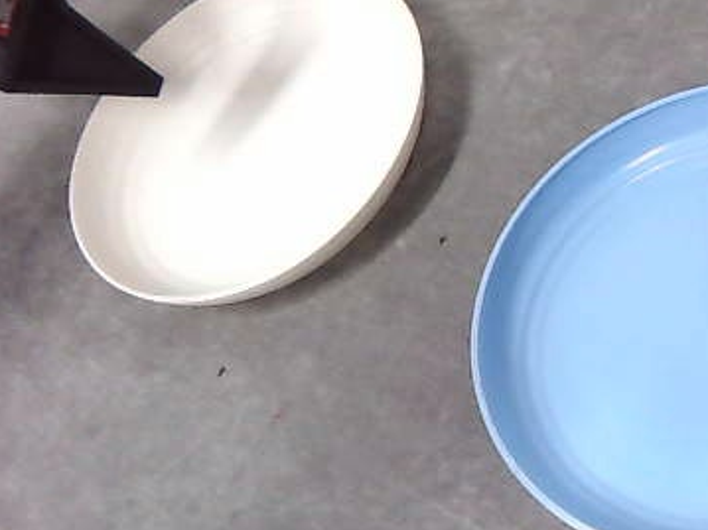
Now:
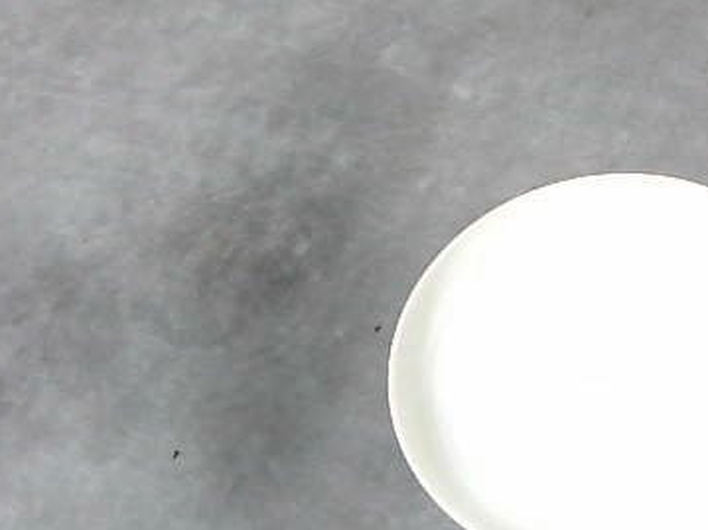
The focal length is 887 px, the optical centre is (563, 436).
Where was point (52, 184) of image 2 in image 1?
hidden
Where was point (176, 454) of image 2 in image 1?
[222, 370]
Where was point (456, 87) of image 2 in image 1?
out of view
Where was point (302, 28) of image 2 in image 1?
out of view
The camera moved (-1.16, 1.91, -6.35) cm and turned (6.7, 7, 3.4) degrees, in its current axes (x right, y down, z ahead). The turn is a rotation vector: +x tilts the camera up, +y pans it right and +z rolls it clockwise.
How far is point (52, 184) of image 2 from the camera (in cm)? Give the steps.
Same point in image 1: hidden, so can't triangulate
Estimated depth ≈ 57.4 cm
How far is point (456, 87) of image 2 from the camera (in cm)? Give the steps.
Same point in image 1: out of view, so can't triangulate
Estimated depth ≈ 53.7 cm
